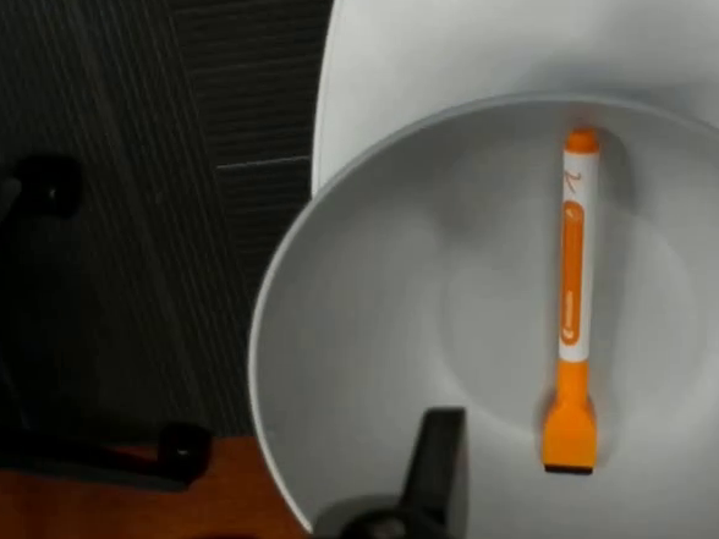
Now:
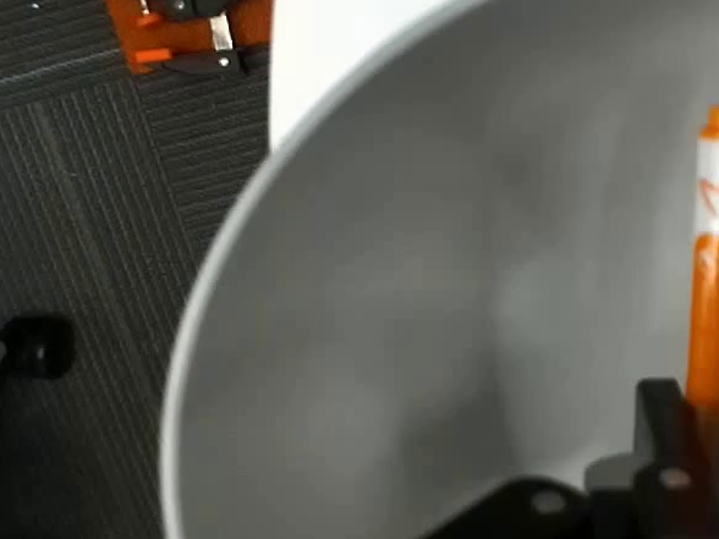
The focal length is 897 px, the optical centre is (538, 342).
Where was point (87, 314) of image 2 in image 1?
[96, 161]
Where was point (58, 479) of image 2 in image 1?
[60, 309]
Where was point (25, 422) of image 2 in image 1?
[32, 253]
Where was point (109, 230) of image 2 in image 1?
[121, 84]
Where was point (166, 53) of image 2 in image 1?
out of view
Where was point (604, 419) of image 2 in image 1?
[511, 329]
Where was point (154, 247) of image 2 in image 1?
[162, 105]
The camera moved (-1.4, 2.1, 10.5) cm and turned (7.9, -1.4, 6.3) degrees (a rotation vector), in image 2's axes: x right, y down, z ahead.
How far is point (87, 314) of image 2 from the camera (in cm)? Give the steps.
Match in image 1: (96, 161)
Lens distortion: small
Without the rotation = (96, 161) rotated by (-7.9, 1.4, -6.3) degrees = (119, 335)
Parallax in x = 119 - 87 = 32 px
Pixels from centre = 119 - 538 = -419 px
Depth = (focal length · move right - pixels from centre · move ahead) / parallax = (897 · (-1.4) - (-419) · 10.5) / 32 = (-1255.8 - (-4399.5)) / 32 = 3143.7 / 32 = 98.2 cm
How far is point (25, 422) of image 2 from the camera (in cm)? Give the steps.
Match in image 1: (32, 253)
Lens distortion: small
Without the rotation = (32, 253) rotated by (-7.9, 1.4, -6.3) degrees = (61, 431)
Parallax in x = 61 - 25 = 36 px
Pixels from centre = 61 - 538 = -477 px
Depth = (focal length · move right - pixels from centre · move ahead) / parallax = (897 · (-1.4) - (-477) · 10.5) / 36 = (-1255.8 - (-5008.5)) / 36 = 3752.7 / 36 = 104.2 cm
